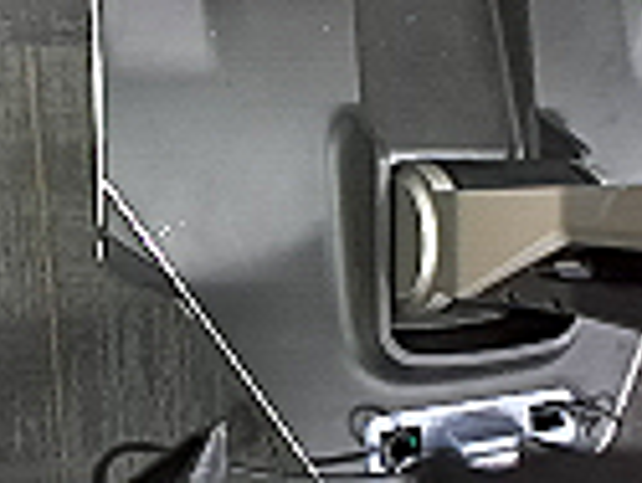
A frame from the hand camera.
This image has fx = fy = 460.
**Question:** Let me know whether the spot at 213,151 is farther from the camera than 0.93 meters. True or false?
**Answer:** false

